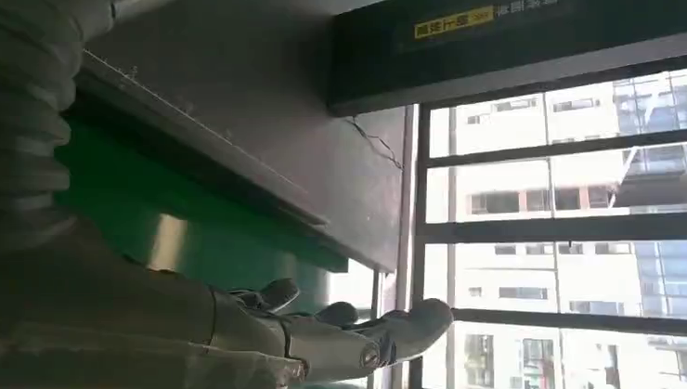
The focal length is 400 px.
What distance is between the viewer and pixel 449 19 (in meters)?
0.47

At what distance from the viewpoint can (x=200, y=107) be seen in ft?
1.09

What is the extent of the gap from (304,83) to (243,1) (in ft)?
0.40

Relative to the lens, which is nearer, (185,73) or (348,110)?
(185,73)

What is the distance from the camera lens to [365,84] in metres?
0.51

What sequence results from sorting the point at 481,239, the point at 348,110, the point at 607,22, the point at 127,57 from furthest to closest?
1. the point at 481,239
2. the point at 348,110
3. the point at 607,22
4. the point at 127,57

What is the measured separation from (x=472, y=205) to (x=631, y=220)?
0.99m

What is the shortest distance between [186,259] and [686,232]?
9.635 ft

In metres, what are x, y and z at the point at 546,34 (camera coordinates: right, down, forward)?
(0.207, -0.163, 0.413)

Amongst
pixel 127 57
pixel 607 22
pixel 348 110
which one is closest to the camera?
pixel 127 57

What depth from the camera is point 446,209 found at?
305.3 cm

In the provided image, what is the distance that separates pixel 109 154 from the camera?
0.32 metres

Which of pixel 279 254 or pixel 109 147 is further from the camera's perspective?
pixel 279 254

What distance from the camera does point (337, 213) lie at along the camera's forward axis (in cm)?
58.0

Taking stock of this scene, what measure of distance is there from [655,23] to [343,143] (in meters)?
0.38

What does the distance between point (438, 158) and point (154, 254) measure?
296.8cm

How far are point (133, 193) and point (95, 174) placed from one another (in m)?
0.04

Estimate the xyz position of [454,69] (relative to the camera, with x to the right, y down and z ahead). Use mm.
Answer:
(124, -140, 452)

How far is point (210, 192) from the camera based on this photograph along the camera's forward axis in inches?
16.57

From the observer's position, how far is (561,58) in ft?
1.31

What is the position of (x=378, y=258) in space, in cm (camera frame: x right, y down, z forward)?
(6.5, 12.1, 75.1)

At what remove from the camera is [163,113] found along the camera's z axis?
300mm

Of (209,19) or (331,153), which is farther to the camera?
(331,153)
